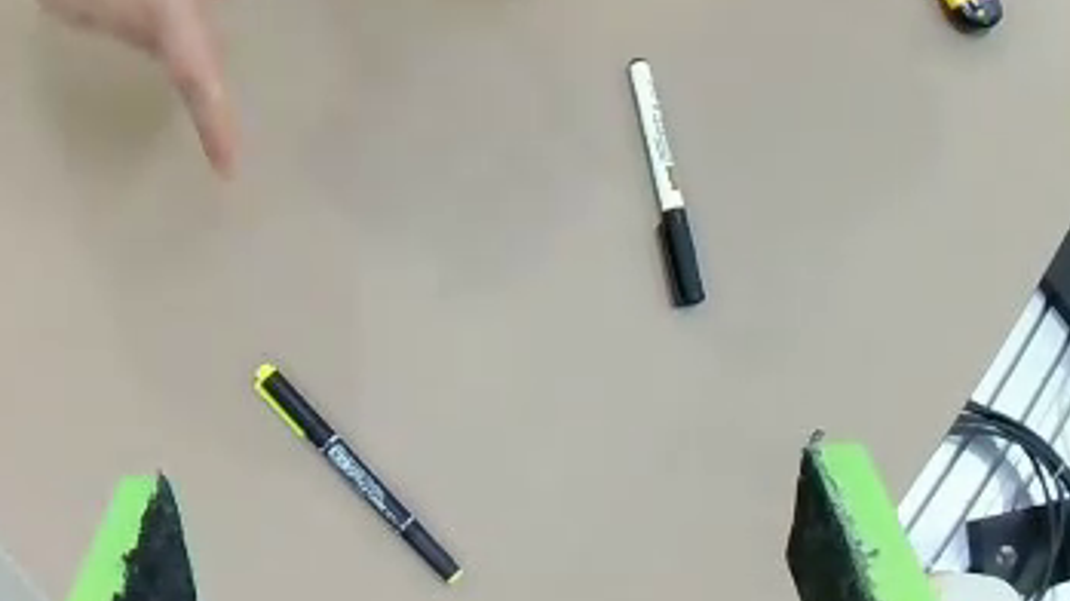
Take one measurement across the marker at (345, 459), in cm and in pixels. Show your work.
Real span ≈ 13.4 cm
Opposite edges: (257, 371), (461, 574)
Span in the image = √((461 - 257)² + (574 - 371)²) = 288 px
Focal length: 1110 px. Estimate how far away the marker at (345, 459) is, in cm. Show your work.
Distance from the camera = focal length × real span / span in the image = 1110 × 13.4 / 288 = 51.6 cm
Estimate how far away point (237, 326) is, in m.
0.523
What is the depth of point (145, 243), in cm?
53.3
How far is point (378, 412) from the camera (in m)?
0.514
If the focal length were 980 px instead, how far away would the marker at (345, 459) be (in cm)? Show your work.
Distance from the camera = focal length × real span / span in the image = 980 × 13.4 / 288 = 45.6 cm
